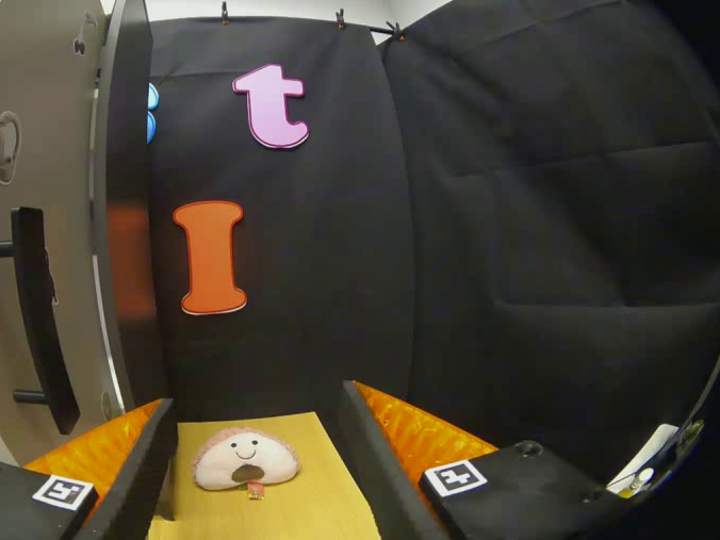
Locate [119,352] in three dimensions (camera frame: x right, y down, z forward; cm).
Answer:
(-27.4, 11.8, 31.9)

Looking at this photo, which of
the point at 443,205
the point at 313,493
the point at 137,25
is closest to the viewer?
the point at 137,25

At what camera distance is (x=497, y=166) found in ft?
2.658

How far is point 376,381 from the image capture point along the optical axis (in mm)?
1020

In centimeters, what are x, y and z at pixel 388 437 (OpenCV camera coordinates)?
(1.4, 6.5, 10.7)

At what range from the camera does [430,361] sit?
1015 mm

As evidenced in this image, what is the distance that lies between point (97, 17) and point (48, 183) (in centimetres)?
29.4

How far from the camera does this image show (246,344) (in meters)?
0.871

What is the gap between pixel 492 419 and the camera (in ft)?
2.722

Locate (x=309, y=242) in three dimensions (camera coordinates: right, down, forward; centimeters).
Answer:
(-13.5, -8.4, 90.7)

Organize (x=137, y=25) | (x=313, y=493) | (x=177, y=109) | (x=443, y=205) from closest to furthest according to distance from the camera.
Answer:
(x=137, y=25)
(x=313, y=493)
(x=177, y=109)
(x=443, y=205)

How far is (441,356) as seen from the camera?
38.74 inches

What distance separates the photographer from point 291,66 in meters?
0.845

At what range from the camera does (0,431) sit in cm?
8.6

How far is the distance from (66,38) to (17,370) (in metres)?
0.343

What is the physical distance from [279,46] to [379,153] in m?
0.496

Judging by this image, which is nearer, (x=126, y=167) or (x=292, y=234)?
(x=126, y=167)

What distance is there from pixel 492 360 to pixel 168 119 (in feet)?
3.693

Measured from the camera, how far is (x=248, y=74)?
78.9 centimetres

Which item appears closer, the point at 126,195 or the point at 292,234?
the point at 126,195

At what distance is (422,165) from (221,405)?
0.997 m

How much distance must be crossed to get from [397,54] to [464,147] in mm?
482
